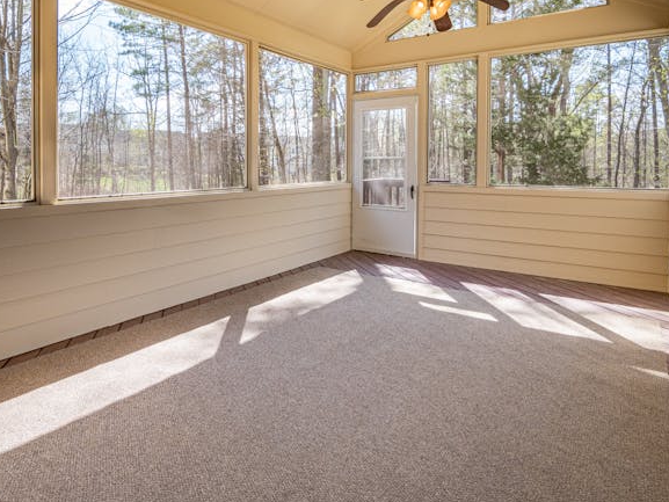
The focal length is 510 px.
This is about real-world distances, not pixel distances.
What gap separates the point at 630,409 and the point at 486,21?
4546 mm

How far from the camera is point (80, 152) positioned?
359 cm

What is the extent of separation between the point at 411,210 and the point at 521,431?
4.31 m

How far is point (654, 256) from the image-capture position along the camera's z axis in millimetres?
5071

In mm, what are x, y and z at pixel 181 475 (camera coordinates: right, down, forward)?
(-605, 887, 1995)

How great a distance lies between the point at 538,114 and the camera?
549 centimetres

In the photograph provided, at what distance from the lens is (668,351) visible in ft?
11.3

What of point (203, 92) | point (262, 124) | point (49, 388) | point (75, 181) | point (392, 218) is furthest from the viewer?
point (392, 218)

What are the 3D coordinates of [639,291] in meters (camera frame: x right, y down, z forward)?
(2.94, 0.39, 5.07)

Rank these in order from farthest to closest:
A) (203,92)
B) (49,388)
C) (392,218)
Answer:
(392,218)
(203,92)
(49,388)

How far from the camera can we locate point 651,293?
4.99 metres

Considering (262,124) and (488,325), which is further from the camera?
(262,124)

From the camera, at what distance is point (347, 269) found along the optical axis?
5.90 metres

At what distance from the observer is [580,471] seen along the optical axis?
210 cm

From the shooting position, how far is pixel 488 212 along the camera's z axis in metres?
5.90

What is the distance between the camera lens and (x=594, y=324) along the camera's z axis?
4.04 m

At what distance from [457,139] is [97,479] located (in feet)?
17.1

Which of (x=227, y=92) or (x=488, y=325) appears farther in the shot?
(x=227, y=92)

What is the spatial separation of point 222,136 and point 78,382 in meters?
2.70

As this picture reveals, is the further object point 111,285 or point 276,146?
point 276,146

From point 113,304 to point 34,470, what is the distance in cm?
196

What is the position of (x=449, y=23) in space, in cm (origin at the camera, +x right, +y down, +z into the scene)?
(86, -172, 385)

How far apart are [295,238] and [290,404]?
11.1 feet
